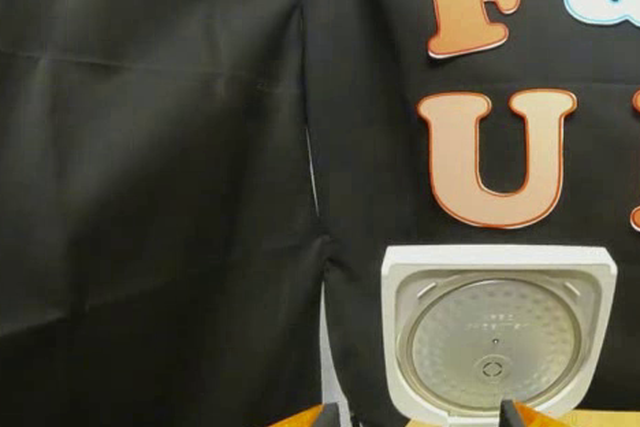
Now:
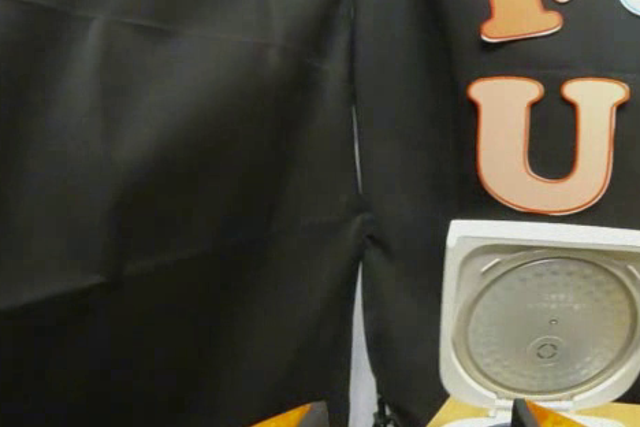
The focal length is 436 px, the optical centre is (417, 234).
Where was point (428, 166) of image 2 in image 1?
[383, 186]
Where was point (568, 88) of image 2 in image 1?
[515, 100]
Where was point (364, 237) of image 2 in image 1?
[324, 259]
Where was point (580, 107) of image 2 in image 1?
[528, 119]
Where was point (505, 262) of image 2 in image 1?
[440, 286]
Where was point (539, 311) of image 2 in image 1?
[480, 331]
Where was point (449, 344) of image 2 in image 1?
[394, 366]
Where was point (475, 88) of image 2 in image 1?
[424, 105]
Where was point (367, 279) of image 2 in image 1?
[329, 300]
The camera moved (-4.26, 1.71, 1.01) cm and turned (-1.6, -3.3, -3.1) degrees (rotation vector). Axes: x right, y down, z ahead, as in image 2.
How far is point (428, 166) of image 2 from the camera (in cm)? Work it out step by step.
Same point in image 1: (383, 186)
Lens distortion: too large to triangulate
Depth by eye ≈ 101.4 cm
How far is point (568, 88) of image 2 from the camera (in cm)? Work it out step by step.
Same point in image 1: (515, 100)
Lens distortion: too large to triangulate
Depth by eye ≈ 81.2 cm
